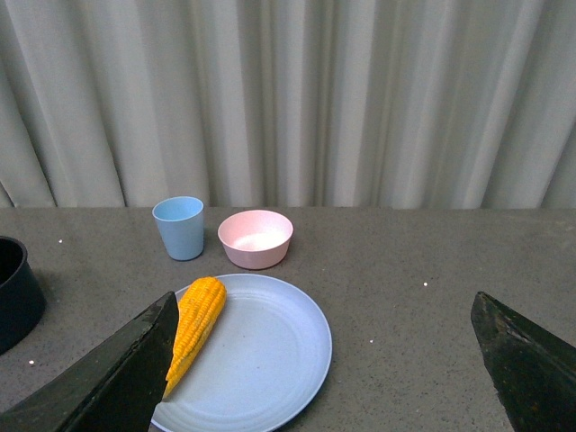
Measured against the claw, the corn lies left.
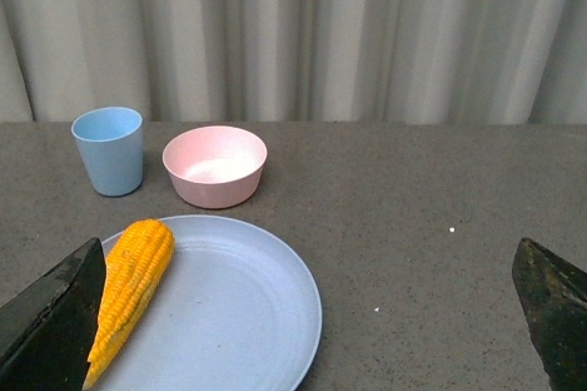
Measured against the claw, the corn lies left.
